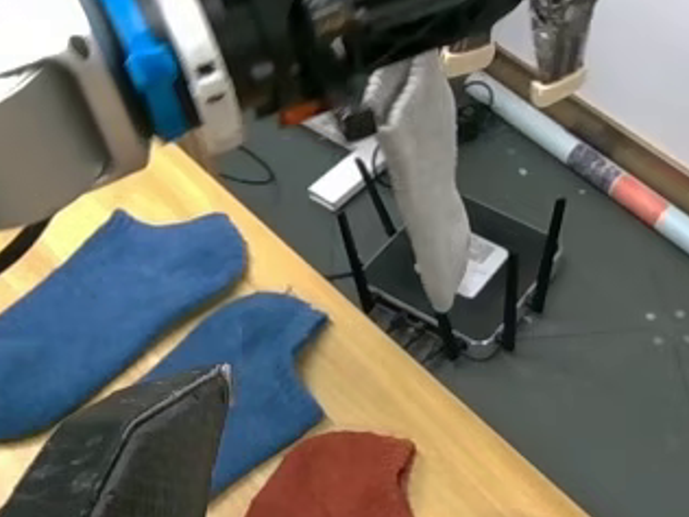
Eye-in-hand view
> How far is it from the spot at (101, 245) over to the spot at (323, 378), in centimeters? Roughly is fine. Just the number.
17
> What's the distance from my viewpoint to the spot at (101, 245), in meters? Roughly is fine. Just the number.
0.53
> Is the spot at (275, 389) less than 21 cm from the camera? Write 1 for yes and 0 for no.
0
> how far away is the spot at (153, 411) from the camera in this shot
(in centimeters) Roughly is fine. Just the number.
9
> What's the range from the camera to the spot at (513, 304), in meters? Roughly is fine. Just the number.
1.12
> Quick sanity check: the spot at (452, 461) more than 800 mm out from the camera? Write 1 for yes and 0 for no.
0
